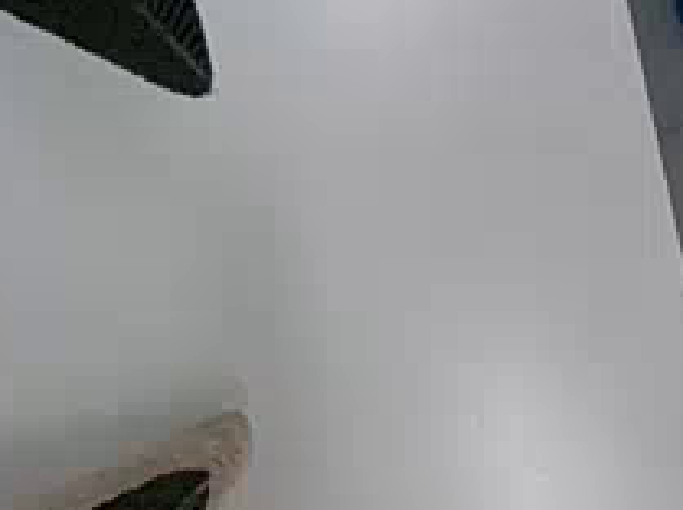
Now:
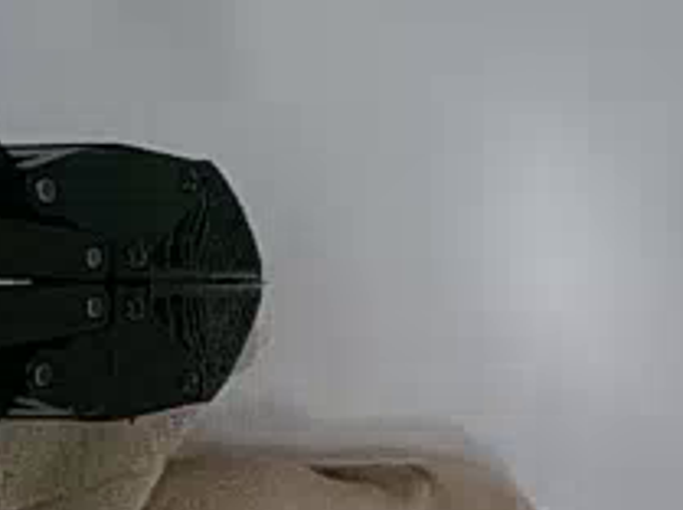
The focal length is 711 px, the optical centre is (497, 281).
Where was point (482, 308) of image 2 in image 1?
out of view
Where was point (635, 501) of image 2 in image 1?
out of view
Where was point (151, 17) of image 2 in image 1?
[179, 292]
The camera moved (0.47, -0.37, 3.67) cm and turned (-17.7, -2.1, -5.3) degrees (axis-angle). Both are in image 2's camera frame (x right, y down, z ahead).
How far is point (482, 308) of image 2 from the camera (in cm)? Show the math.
Same point in image 1: out of view, so can't triangulate
Estimated depth ≈ 38.9 cm
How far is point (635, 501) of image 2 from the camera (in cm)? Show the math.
Same point in image 1: out of view, so can't triangulate
Estimated depth ≈ 52.7 cm
